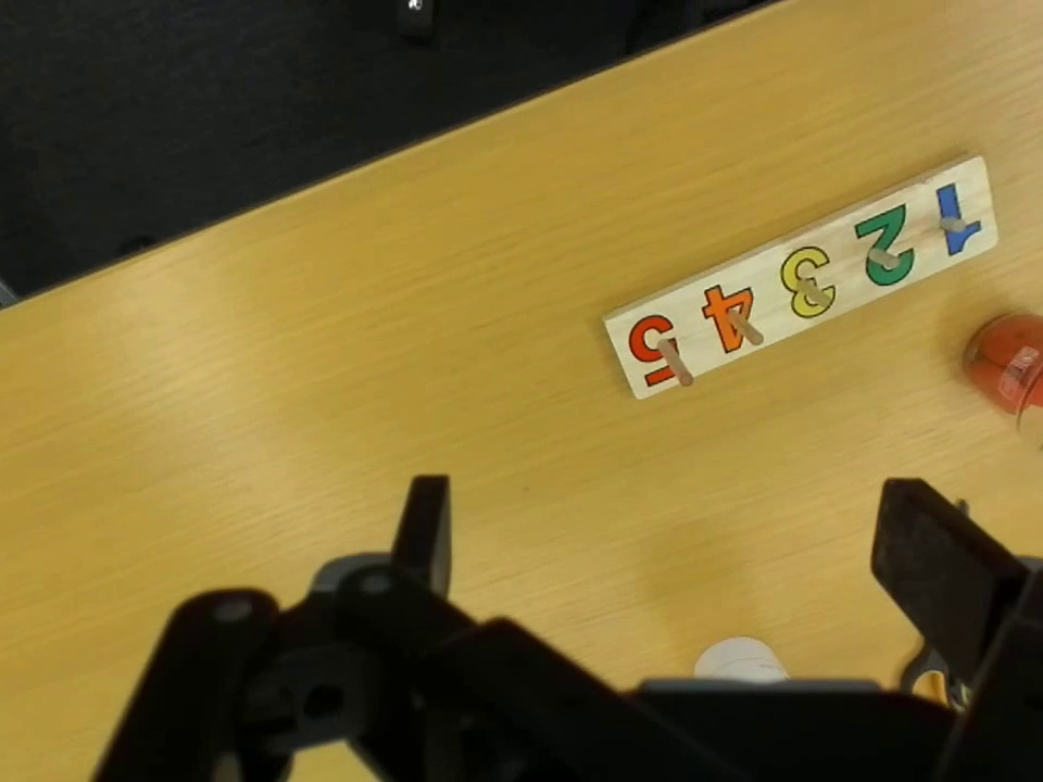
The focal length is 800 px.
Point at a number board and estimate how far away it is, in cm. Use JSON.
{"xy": [926, 224], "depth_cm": 43.1}
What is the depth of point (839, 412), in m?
0.486
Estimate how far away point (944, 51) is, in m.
0.406
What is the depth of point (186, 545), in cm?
49.3
